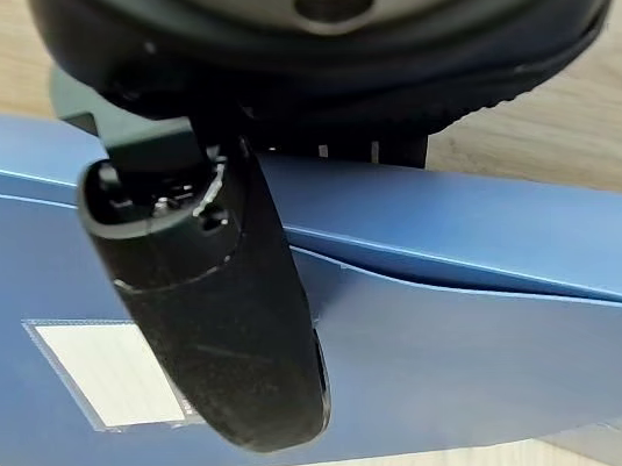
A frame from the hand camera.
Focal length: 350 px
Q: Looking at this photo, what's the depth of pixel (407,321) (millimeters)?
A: about 93 mm
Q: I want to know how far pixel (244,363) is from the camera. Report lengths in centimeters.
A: about 6.7 cm
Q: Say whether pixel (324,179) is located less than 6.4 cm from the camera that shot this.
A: nope
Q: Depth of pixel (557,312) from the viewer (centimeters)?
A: about 8.5 cm
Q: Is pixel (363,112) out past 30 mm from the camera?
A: yep
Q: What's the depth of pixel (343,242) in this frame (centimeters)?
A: about 8.2 cm
